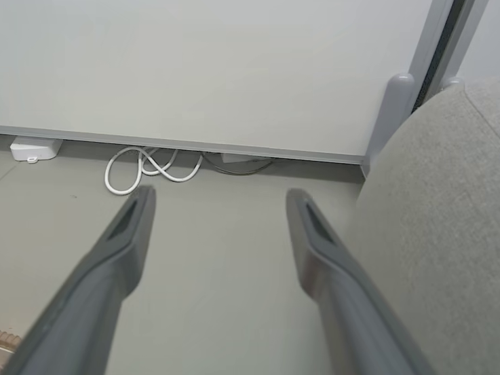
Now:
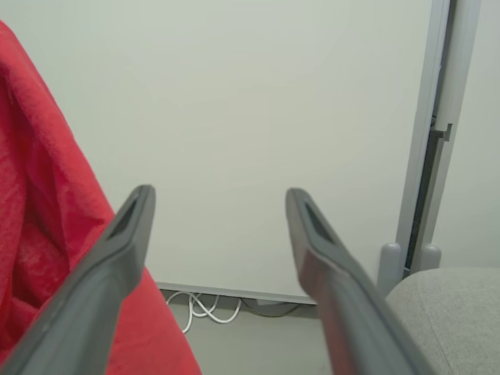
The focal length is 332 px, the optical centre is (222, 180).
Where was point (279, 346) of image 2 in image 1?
[245, 206]
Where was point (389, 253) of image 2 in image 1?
[397, 86]
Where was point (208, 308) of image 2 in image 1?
[162, 166]
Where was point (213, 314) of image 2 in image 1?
[167, 172]
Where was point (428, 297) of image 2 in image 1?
[493, 105]
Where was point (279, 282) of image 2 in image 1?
[248, 131]
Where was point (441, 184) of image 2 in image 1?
out of view
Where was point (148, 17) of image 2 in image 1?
out of view
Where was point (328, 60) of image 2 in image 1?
out of view
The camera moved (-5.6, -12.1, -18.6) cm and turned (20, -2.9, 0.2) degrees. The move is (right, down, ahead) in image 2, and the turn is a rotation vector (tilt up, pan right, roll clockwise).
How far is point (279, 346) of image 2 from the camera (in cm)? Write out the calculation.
In image 1: (245, 206)
Lens distortion: small
Without the rotation = (245, 206) rotated by (-20, 2.9, -0.2) degrees = (265, 332)
Parallax in x = 265 - 279 = -14 px
Pixels from centre = 265 - 222 = 43 px
Depth = (focal length · move right - pixels from centre · move ahead) / parallax = (332 · (-5.6) - 43 · (-18.6)) / (-14) = (-1859.2 - (-799.8)) / (-14) = -1059.4 / (-14) = 75.7 cm
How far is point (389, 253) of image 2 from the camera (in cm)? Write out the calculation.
In image 1: (397, 86)
Lens distortion: small
Without the rotation = (397, 86) rotated by (-20, 2.9, -0.2) degrees = (412, 203)
Parallax in y = 203 - 253 = -50 px
Pixels from centre = 203 - 180 = 23 px
Depth = (focal length · move down - pixels from centre · move ahead) / parallax = (332 · (-12.1) - 23 · (-18.6)) / (-50) = (-4017.2 - (-427.8)) / (-50) = -3589.4 / (-50) = 71.8 cm
